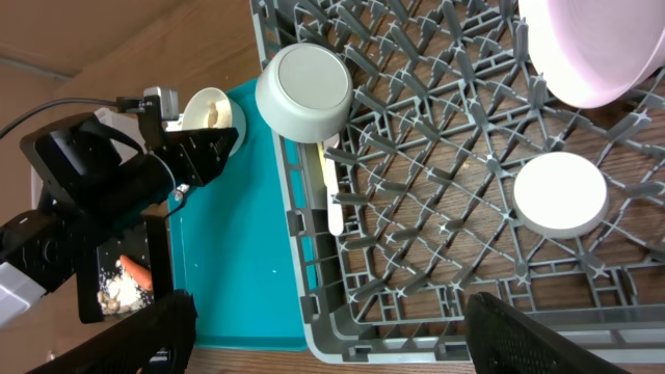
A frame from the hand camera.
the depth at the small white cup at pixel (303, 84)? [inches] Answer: 14.6 inches
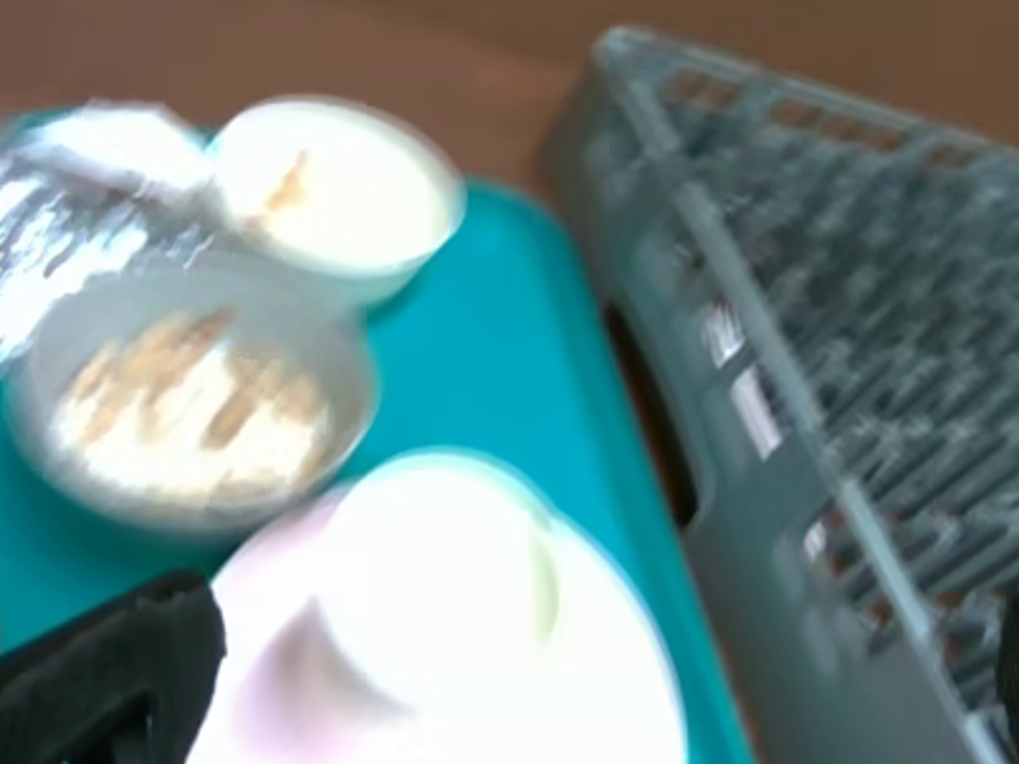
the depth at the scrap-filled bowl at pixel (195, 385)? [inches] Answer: 13.1 inches
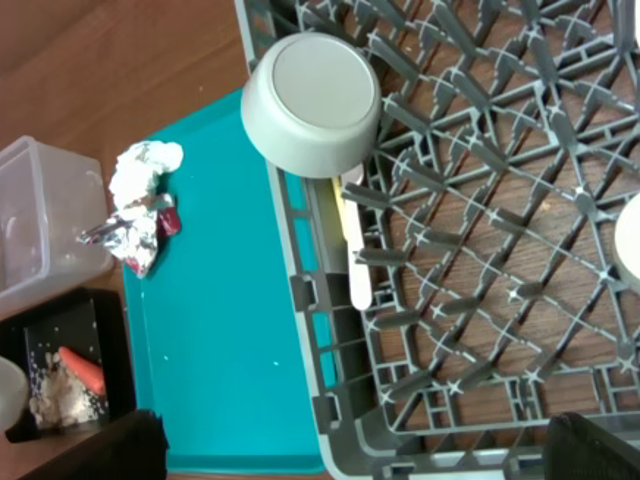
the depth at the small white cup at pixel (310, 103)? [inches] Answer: 14.2 inches
